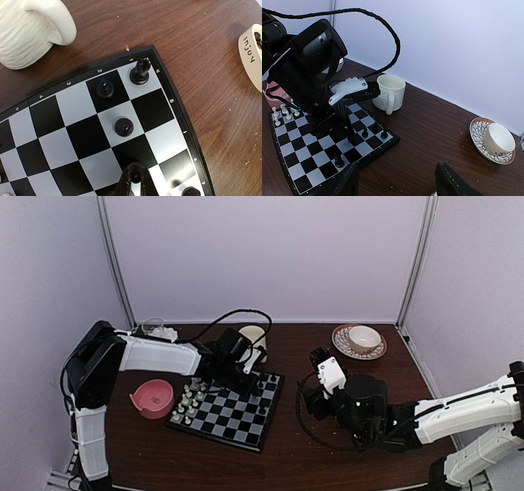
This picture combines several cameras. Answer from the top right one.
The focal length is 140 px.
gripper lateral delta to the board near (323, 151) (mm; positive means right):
-158
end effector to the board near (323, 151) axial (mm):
128
